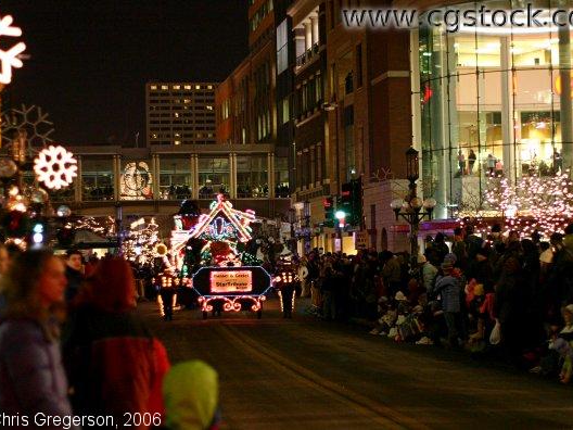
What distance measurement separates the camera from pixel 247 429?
43.2 feet

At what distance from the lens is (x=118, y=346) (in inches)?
290

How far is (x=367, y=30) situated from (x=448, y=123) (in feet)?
27.4

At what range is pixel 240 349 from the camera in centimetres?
2430

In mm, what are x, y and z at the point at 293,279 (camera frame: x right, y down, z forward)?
(198, 1809, 36124)

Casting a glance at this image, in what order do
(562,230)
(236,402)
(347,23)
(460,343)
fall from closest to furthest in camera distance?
(236,402) → (460,343) → (562,230) → (347,23)

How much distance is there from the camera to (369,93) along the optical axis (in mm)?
58360

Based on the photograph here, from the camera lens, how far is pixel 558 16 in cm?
4877

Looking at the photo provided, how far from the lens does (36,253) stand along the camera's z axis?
6.51 meters

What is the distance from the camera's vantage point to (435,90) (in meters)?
52.3

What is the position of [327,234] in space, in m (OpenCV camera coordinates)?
(2.31, 1.08, 73.18)

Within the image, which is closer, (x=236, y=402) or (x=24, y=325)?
(x=24, y=325)

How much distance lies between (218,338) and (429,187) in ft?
86.4

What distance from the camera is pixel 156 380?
7.42 metres

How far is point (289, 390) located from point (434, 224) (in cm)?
3376

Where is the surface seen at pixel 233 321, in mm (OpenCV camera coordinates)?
(-1374, 2791, 33662)

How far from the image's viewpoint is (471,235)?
27.5 m

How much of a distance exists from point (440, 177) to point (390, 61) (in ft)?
20.7

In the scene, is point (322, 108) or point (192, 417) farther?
point (322, 108)

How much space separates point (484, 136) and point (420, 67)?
5019mm

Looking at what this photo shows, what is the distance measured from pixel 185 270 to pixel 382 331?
30.9ft

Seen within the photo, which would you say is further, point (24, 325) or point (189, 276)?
point (189, 276)

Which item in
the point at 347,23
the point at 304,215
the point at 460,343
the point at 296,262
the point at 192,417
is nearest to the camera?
the point at 192,417
